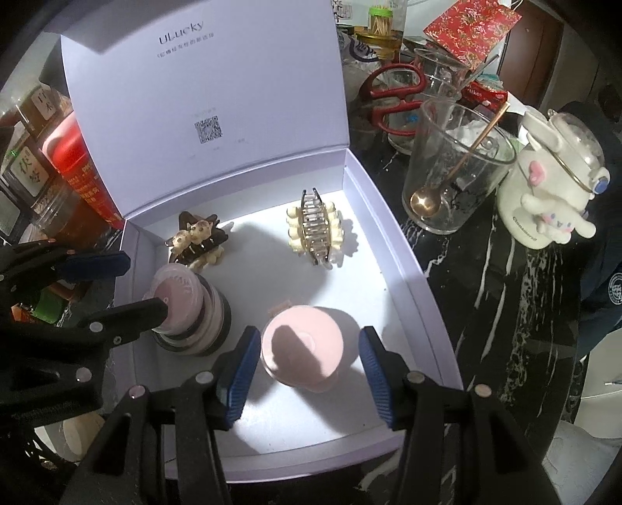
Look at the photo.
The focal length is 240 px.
Find out if the spot at pixel column 226, row 260 is farther than 10 cm from the camera
Return a boolean.
Answer:
true
Estimate the camera's range to the spot at pixel column 396, row 451. Tell me briefly.
Answer:
The camera is 13.9 cm from the spot at pixel column 396, row 451.
Ranking the spot at pixel column 427, row 287 and the spot at pixel column 250, row 238 by distance from the camera, which comes out farther? Tell me briefly.
Answer:
The spot at pixel column 250, row 238 is the farther one.
What's the camera's distance to the spot at pixel column 336, row 399? Tell me briefly.
Answer:
Depth: 16.0 cm.
Could you estimate how far the spot at pixel column 291, row 158 is from the camera? Tell me briefly.
Answer:
About 18.9 cm.
Please tell me the depth of the spot at pixel column 158, row 225 as seen from the camera. Tell me briefly.
Answer:
Roughly 20.3 cm from the viewpoint.
